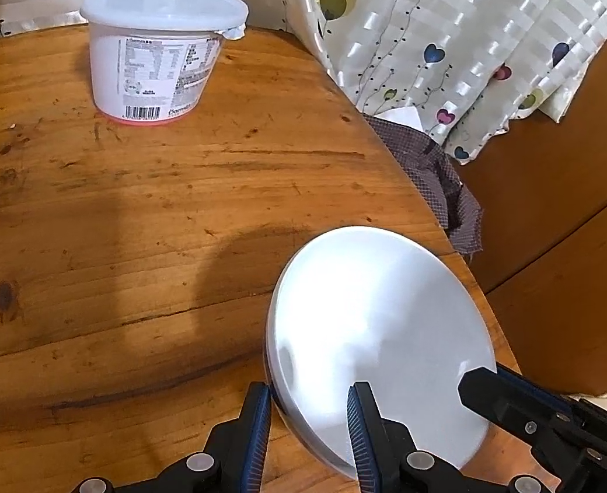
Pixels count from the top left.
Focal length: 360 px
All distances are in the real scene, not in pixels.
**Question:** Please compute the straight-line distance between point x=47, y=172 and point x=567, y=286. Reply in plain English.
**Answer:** Looks like 964 mm.

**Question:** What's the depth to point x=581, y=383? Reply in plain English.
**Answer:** It's roughly 673 mm from the lens.

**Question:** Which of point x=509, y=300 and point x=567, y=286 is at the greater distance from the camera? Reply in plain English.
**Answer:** point x=509, y=300

